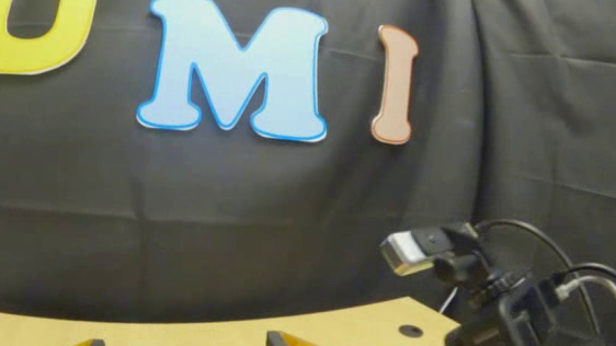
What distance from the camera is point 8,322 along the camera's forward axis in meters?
0.38

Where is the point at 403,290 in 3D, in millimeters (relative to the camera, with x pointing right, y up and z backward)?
(323, -393, -1010)

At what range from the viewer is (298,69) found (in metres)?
0.78

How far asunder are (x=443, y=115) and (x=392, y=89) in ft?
0.73

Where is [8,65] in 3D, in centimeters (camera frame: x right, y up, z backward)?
(-55.8, 26.0, -46.8)

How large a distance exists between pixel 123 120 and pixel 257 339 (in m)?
0.55

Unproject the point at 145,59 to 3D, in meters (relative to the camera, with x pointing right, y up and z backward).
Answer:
(-0.309, 0.265, -0.613)

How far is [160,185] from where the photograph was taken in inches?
25.34

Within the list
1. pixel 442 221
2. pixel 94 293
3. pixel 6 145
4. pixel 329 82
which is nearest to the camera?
pixel 6 145

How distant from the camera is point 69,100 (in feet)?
1.78

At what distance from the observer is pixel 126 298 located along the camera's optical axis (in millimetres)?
619

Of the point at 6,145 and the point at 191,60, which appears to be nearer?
the point at 6,145

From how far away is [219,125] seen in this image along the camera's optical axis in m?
0.70

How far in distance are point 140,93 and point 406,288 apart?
0.95 meters

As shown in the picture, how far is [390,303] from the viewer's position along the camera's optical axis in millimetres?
835

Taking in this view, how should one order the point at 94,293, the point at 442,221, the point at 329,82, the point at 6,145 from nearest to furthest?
the point at 6,145 < the point at 94,293 < the point at 329,82 < the point at 442,221

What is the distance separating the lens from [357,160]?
856 millimetres

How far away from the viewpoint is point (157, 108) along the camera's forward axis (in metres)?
0.64

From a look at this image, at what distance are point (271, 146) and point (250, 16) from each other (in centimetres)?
33.9

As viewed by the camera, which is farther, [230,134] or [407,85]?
[407,85]

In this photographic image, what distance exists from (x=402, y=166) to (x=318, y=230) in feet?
1.00

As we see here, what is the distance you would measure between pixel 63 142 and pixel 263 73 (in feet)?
1.49

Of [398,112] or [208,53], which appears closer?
[208,53]
